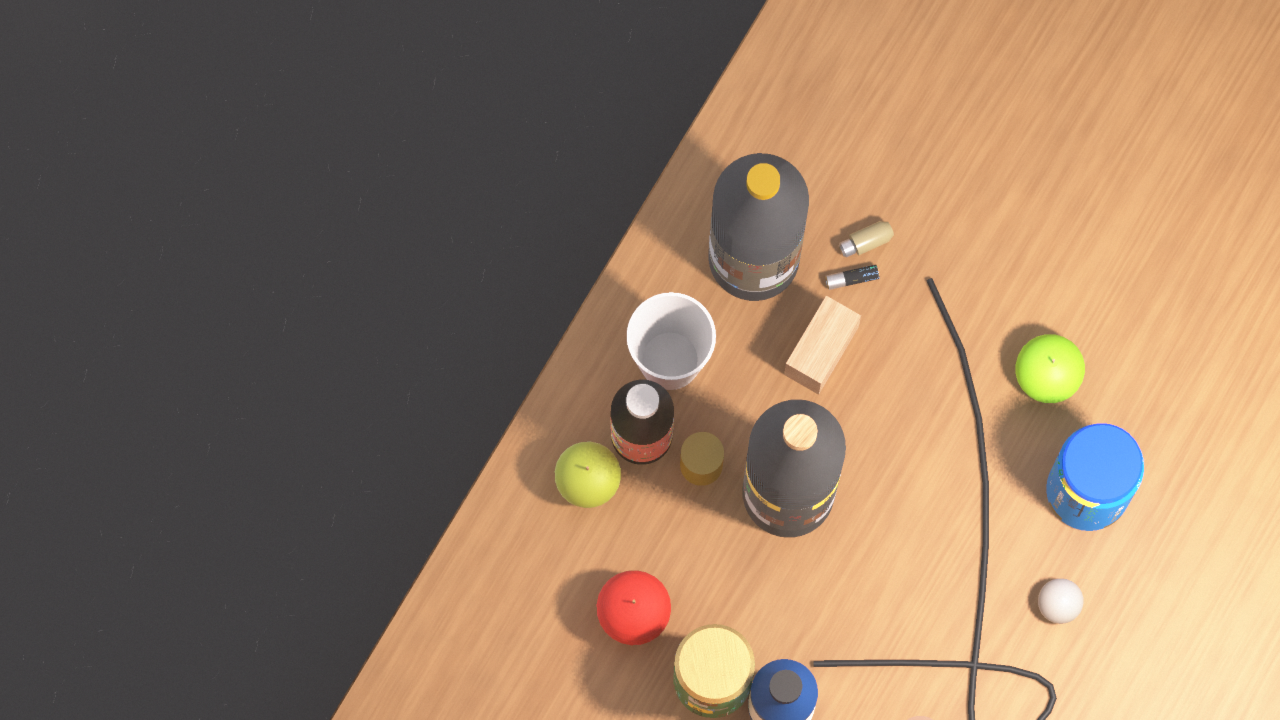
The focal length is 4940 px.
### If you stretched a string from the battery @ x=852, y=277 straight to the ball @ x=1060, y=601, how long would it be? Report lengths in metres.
0.37 m

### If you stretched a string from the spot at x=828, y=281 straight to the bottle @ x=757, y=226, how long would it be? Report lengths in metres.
0.25 m

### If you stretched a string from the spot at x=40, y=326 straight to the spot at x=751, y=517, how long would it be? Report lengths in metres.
1.12 m

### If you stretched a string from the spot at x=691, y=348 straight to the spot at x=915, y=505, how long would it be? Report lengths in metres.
0.26 m

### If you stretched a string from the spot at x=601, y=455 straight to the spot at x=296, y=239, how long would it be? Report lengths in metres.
0.95 m

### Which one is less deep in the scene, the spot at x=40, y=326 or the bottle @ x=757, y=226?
the bottle @ x=757, y=226

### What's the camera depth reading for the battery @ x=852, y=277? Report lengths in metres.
4.72 m

